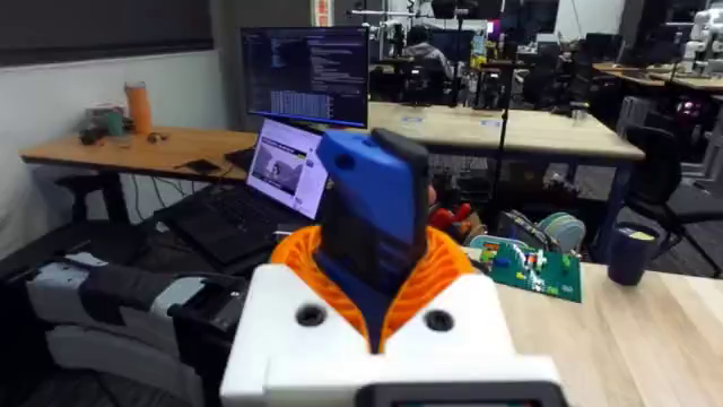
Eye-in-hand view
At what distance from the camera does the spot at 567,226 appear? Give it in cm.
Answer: 99.7 cm
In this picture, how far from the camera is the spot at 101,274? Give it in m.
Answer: 0.402 m
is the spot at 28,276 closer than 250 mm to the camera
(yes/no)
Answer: no
